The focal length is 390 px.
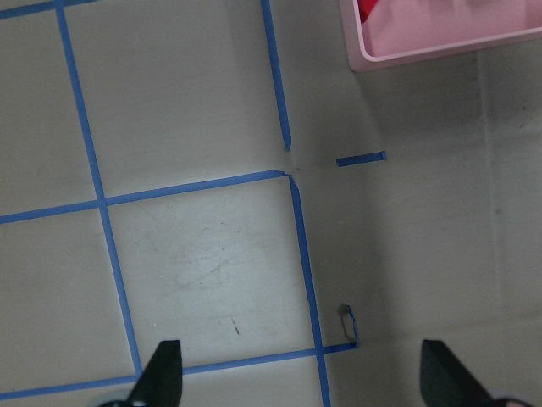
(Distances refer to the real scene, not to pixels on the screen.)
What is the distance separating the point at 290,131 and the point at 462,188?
0.223m

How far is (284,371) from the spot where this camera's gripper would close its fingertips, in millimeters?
391

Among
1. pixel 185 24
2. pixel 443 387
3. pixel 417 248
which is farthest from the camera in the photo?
pixel 417 248

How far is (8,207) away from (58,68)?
18.4cm

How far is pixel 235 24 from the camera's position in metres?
0.460

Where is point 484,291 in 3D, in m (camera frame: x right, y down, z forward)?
(0.270, 0.110, 0.501)

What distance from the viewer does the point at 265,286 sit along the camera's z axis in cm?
50.1

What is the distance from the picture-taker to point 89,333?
0.511 m

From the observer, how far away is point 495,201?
1.592 ft

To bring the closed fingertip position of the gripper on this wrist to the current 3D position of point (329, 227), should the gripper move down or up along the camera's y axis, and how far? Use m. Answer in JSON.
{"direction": "up", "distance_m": 0.029}

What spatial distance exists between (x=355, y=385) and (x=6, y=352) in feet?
1.520

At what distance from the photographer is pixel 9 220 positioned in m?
0.494

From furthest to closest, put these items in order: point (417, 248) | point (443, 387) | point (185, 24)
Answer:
1. point (417, 248)
2. point (185, 24)
3. point (443, 387)

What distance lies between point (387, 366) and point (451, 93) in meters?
0.354

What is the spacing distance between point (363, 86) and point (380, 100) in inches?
1.02

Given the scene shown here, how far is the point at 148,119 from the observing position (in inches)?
18.71

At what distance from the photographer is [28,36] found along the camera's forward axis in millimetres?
464

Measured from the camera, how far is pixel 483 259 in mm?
496

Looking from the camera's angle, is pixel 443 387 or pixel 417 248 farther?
pixel 417 248

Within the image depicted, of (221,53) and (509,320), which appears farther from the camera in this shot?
(509,320)

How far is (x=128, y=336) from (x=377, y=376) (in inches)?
13.01

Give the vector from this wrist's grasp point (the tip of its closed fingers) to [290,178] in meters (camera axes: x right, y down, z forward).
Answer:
(0.009, -0.090, 0.323)

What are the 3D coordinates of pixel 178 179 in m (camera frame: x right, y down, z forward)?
(-0.117, -0.032, 0.485)

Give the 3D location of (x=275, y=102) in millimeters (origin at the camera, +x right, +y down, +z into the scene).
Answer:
(3, -123, 471)

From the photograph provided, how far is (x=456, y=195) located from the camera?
485 mm

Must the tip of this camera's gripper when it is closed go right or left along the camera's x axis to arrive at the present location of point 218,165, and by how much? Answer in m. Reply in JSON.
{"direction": "left", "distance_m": 0.079}
